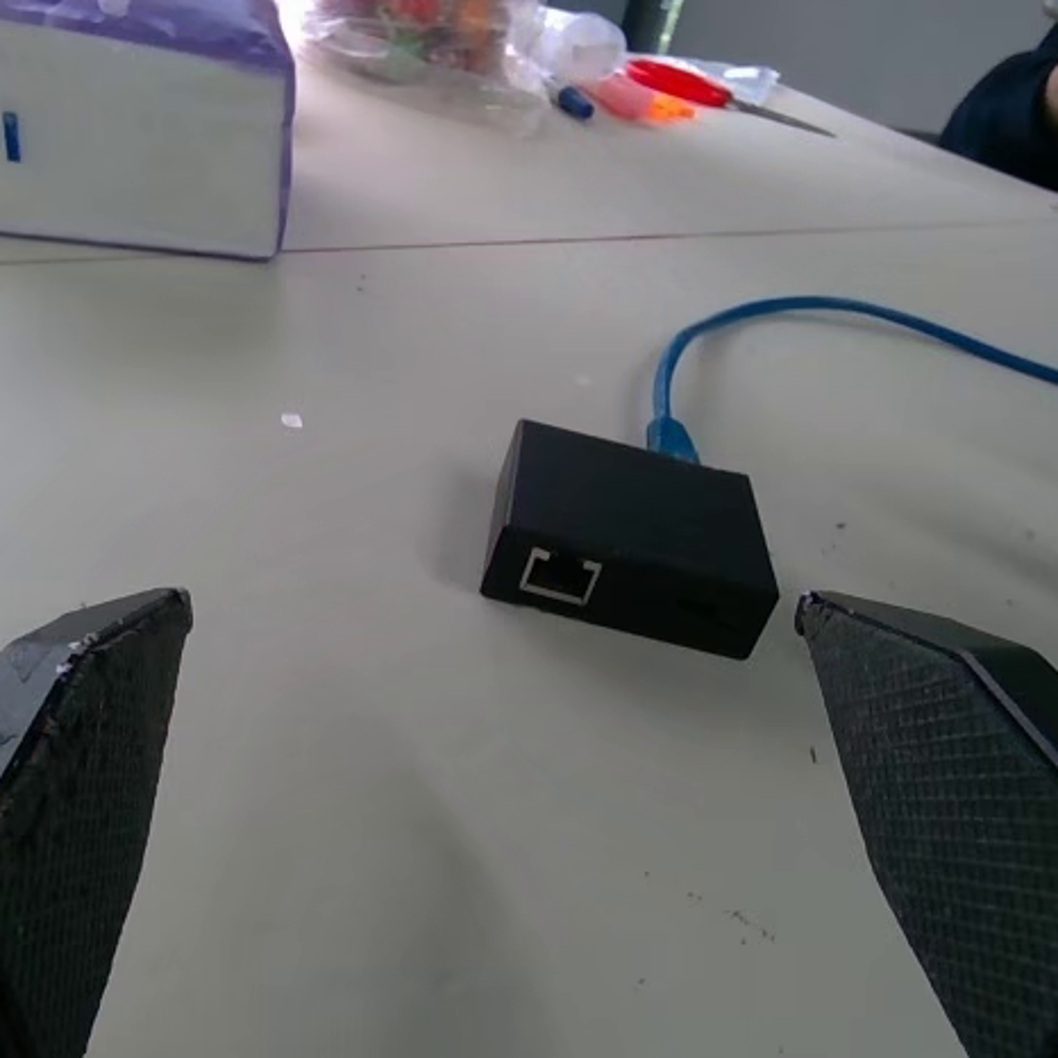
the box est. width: 6 centimetres.
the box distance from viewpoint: 18 centimetres.
